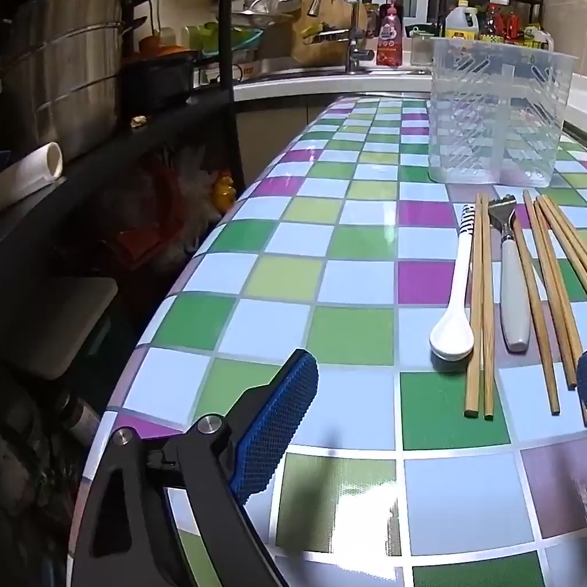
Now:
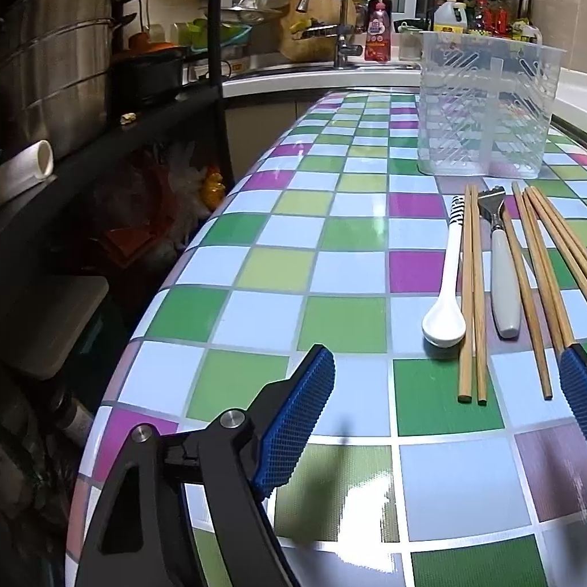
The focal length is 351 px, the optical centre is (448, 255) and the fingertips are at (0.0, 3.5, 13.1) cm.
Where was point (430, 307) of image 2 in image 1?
[438, 319]
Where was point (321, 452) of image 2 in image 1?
[317, 464]
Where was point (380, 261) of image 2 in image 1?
[389, 271]
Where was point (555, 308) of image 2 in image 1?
[565, 320]
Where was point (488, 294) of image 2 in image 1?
[497, 306]
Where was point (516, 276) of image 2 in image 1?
[525, 287]
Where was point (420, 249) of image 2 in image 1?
[430, 259]
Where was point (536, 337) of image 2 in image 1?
[545, 351]
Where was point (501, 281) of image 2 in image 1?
[511, 292]
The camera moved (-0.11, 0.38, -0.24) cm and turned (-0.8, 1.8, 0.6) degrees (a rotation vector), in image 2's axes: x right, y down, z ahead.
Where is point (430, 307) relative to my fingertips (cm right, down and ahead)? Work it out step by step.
Match in image 1: (438, 319)
Lens distortion: small
Without the rotation = (438, 319) rotated by (0.8, -1.8, -0.6) degrees = (428, 314)
Disparity in y = 314 - 307 = 7 px, too small to triangulate
Depth ≈ 20.4 cm
Right of the camera = (x - centre x) * depth / focal length = (430 - 448) * 20.4 / 351 = -1.0 cm
Down from the camera = (y - centre y) * depth / focal length = (307 - 255) * 20.4 / 351 = 3.0 cm
From the fingertips = (right, down, depth) - fingertips = (-1.0, 3.0, 20.4) - (0.0, 3.5, 13.1) = (-1.0, -0.5, 7.3) cm
If I closed now, would that point be between the fingertips? no
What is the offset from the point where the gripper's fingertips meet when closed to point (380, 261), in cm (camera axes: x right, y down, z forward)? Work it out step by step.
Match in image 1: (389, 271)
Lens distortion: small
Without the rotation = (389, 271) rotated by (0.8, -1.8, -0.6) degrees = (378, 267)
Disparity in y = 267 - 261 = 6 px, too small to triangulate
Depth ≈ 23.5 cm
Right of the camera = (x - centre x) * depth / focal length = (380 - 448) * 23.5 / 351 = -4.6 cm
Down from the camera = (y - centre y) * depth / focal length = (261 - 255) * 23.5 / 351 = 0.4 cm
From the fingertips = (right, down, depth) - fingertips = (-4.6, 0.4, 23.5) - (0.0, 3.5, 13.1) = (-4.6, -3.1, 10.4) cm
If I closed now, would that point be between the fingertips? no
